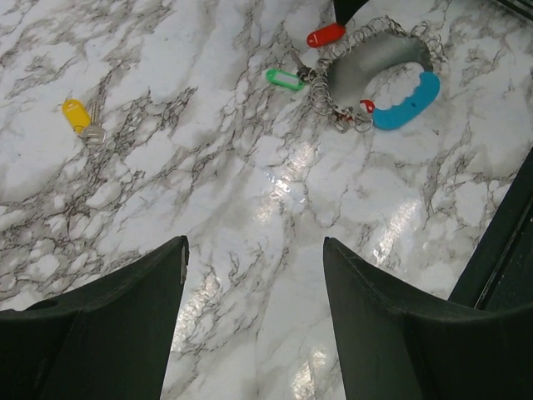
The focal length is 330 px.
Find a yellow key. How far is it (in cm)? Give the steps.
Location: (75, 112)
Endpoints: (68, 120), (85, 109)
Apparent span = √((85 - 68)² + (120 - 109)²) = 20 px
True span ≈ 2.4 cm
Distance = focal length · true span / apparent span = 330 · 2.4 / 20 = 39.6 cm
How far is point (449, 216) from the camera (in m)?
0.38
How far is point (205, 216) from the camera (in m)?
0.36
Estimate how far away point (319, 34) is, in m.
0.42
